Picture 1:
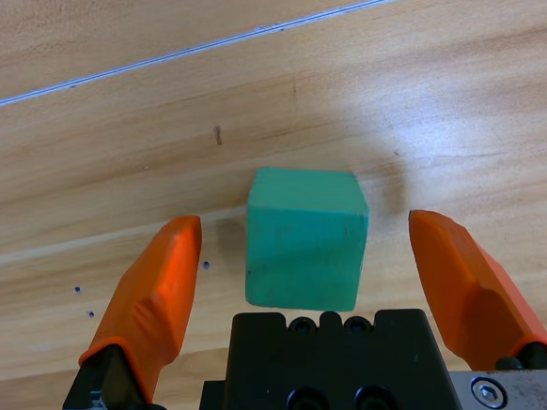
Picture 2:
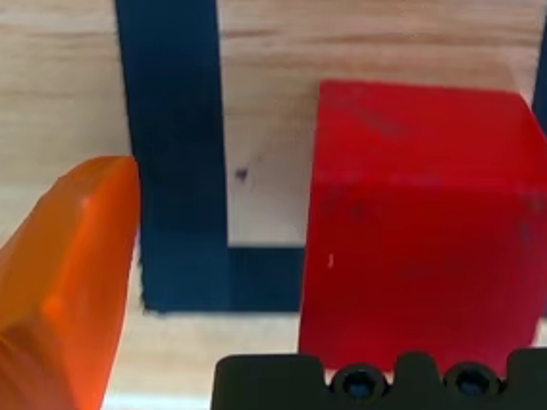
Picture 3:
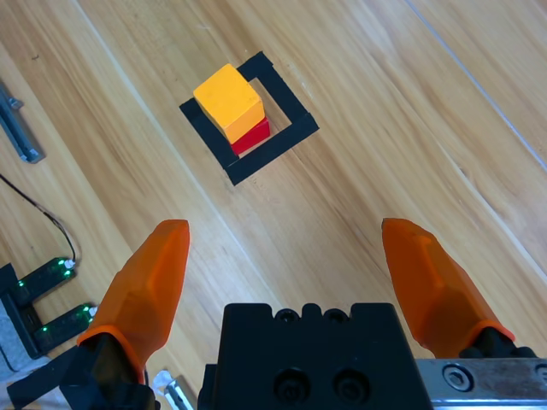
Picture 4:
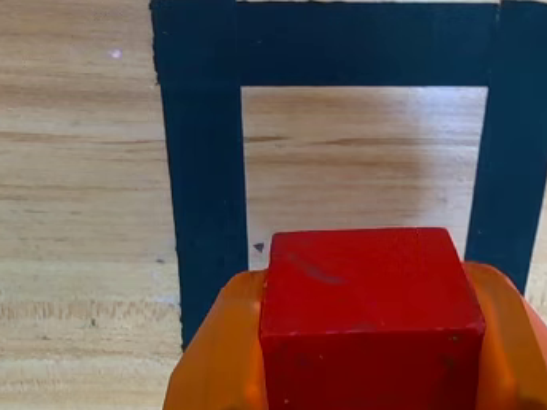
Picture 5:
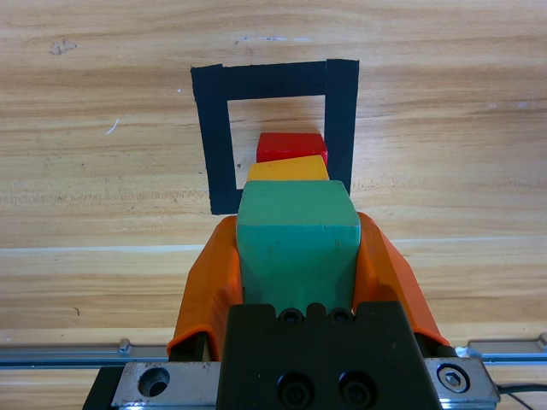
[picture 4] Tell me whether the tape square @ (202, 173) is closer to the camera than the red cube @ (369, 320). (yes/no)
no
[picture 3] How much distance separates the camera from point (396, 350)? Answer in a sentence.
I'd estimate 0.072 metres.
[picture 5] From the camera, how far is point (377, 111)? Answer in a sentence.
That's 0.215 metres.
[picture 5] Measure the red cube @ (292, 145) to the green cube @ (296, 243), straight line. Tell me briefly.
roughly 0.097 metres
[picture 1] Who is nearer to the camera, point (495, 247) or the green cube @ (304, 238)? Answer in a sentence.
It looks like the green cube @ (304, 238) is nearer.
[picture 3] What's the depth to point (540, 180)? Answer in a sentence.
I'd say 0.319 metres.
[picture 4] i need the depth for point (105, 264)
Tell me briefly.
Around 0.180 metres.
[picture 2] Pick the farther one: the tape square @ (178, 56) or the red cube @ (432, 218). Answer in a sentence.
The tape square lies farther out.
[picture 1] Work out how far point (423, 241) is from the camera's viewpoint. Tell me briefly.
Roughly 0.126 metres.
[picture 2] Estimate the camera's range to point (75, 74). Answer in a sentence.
Point (75, 74) sits about 0.152 metres away.
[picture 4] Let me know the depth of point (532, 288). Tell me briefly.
Roughly 0.179 metres from the viewpoint.
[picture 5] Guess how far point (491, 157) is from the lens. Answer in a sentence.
Its depth is about 0.227 metres.
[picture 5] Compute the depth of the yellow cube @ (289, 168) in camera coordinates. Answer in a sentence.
It's about 0.168 metres away.
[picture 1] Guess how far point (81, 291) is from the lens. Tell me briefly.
Roughly 0.189 metres.
